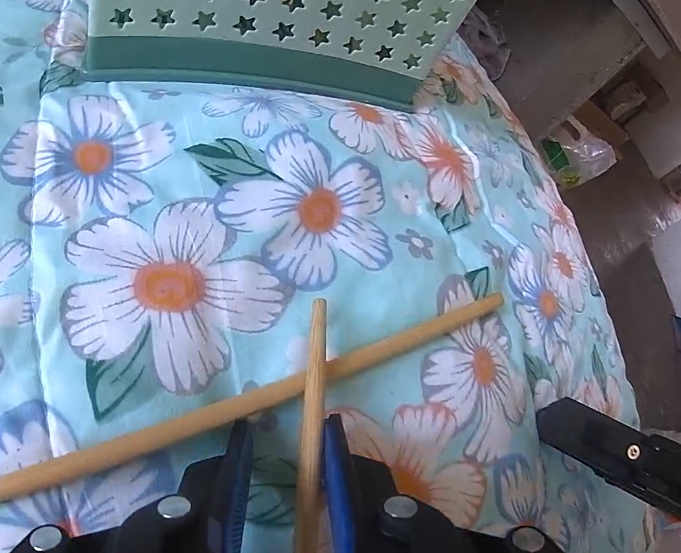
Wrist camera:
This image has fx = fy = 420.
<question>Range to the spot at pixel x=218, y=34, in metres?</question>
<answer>about 0.167 metres</answer>
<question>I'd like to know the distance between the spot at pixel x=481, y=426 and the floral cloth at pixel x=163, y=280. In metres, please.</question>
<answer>about 0.128 metres</answer>
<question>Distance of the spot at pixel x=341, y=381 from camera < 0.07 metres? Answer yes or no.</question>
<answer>no</answer>
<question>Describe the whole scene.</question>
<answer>A light blue cloth printed with large flowers covers a surface, and wooden sticks cross over it near a black gripper. A green container with star-shaped holes sits at the top. Off to the right, the floor is visible with a plastic bag and some other clutter.</answer>
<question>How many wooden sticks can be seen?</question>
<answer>There are two wooden sticks.</answer>
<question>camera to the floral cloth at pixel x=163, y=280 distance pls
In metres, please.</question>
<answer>about 0.123 metres</answer>
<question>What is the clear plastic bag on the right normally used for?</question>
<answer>Holding or carrying things</answer>
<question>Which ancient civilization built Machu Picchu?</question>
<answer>The Inca</answer>
